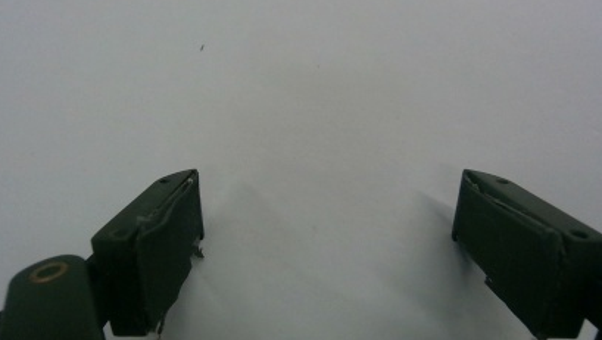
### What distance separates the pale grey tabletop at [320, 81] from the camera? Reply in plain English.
Somewhere near 13.2 centimetres.

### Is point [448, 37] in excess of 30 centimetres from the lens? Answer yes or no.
No.

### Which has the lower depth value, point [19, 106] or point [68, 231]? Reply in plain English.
Point [68, 231] is closer to the camera.

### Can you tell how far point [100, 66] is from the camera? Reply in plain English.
Around 13.7 centimetres.

